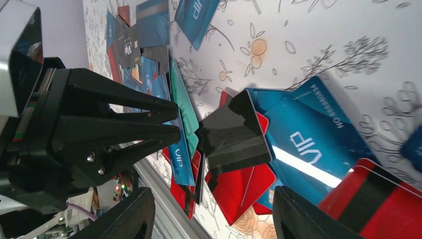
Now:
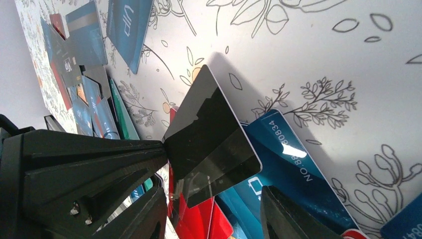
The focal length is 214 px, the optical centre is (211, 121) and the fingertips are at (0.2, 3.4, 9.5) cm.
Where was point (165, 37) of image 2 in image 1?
[232, 17]
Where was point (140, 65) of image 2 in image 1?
[203, 42]
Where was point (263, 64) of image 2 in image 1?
[315, 31]
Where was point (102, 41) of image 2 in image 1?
[169, 25]
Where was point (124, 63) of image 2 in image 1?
[187, 42]
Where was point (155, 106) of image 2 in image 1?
[211, 76]
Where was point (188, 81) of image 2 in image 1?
[247, 51]
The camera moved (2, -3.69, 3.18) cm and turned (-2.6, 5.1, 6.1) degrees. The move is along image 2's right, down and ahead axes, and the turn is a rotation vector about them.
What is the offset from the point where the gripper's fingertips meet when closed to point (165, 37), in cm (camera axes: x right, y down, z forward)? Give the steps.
In image 1: (232, 17)
Lens distortion: small
With the camera's turn undone = (232, 17) rotated by (2.6, -5.1, -6.1) degrees = (201, 4)
Parallax in x = 201 - 165 = 36 px
Pixels from centre = 201 - 211 = -10 px
Depth = (focal length * move right - pixels from centre * move ahead) / parallax = (214 * 2 - (-10) * 3.18) / 36 = (428 - (-31.8)) / 36 = 459.8 / 36 = 12.8 cm
Right of the camera = (x - centre x) * depth / focal length = (165 - 211) * 12.8 / 214 = -2.8 cm
Down from the camera = (y - centre y) * depth / focal length = (37 - 121) * 12.8 / 214 = -5.0 cm
From the fingertips = (right, down, depth) - fingertips = (-2.8, -5.0, 12.8) - (0.2, 3.4, 9.5) = (-3.0, -8.4, 3.3) cm
Would the fingertips close on that exact spot? no
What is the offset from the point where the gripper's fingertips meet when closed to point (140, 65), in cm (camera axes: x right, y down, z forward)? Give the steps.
In image 1: (203, 42)
Lens distortion: small
With the camera's turn undone = (203, 42) rotated by (2.6, -5.1, -6.1) degrees = (174, 32)
Parallax in x = 174 - 140 = 34 px
Pixels from centre = 174 - 211 = -37 px
Depth = (focal length * move right - pixels from centre * move ahead) / parallax = (214 * 2 - (-37) * 3.18) / 34 = (428 - (-117.66)) / 34 = 545.66 / 34 = 16.0 cm
Right of the camera = (x - centre x) * depth / focal length = (140 - 211) * 16.0 / 214 = -5.3 cm
Down from the camera = (y - centre y) * depth / focal length = (65 - 121) * 16.0 / 214 = -4.2 cm
From the fingertips = (right, down, depth) - fingertips = (-5.3, -4.2, 16.0) - (0.2, 3.4, 9.5) = (-5.5, -7.6, 6.5) cm
Would the fingertips close on that exact spot? no
